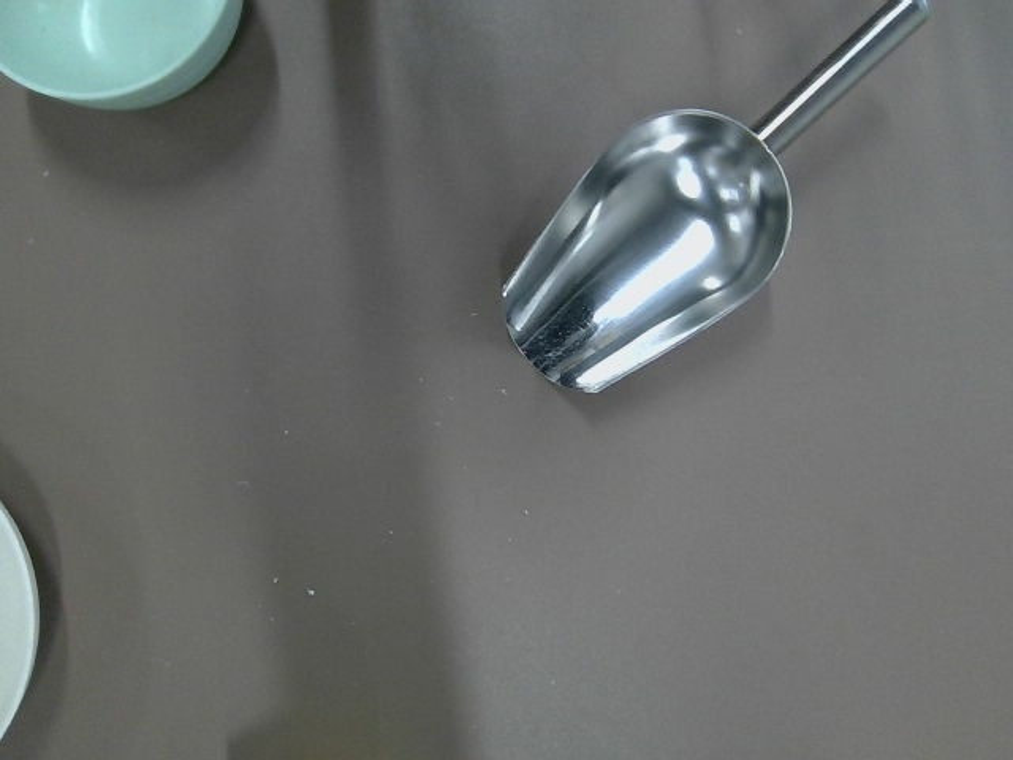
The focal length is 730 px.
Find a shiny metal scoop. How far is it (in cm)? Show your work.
Pixel: (652, 244)
Opposite edges: (661, 114), (787, 239)
Span in the image = sqrt((787 - 661)**2 + (239 - 114)**2) = 177 px
Physical span ~ 8.1 cm
Depth = focal length * physical span / span in the image = 730 * 8.1 / 177 = 33.4 cm
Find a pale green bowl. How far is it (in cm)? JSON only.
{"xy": [110, 40], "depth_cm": 38.2}
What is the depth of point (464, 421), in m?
0.376
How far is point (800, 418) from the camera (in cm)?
37.2
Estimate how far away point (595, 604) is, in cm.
37.1
